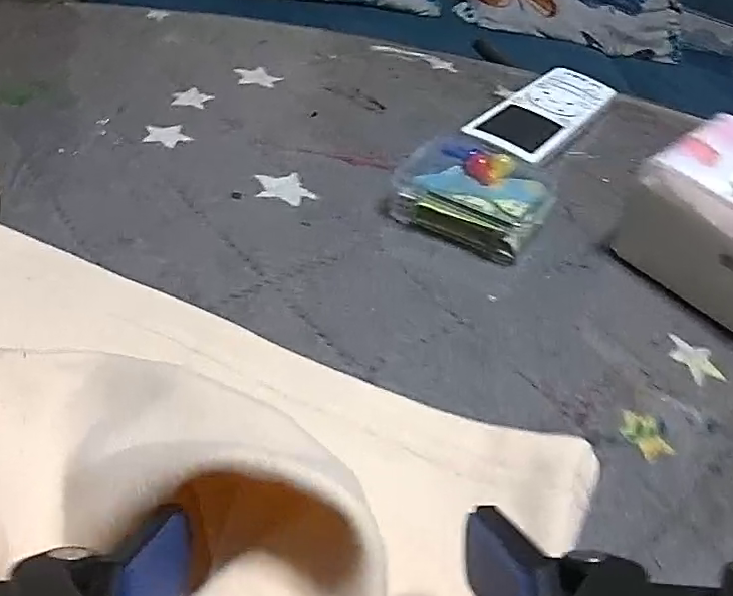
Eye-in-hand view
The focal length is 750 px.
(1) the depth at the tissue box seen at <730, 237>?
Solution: Depth: 30 centimetres.
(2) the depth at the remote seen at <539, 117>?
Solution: Depth: 42 centimetres.
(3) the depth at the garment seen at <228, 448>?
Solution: Depth: 14 centimetres.
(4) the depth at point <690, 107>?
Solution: Depth: 154 centimetres.
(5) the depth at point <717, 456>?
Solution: Depth: 25 centimetres.
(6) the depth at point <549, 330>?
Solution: Depth: 29 centimetres.
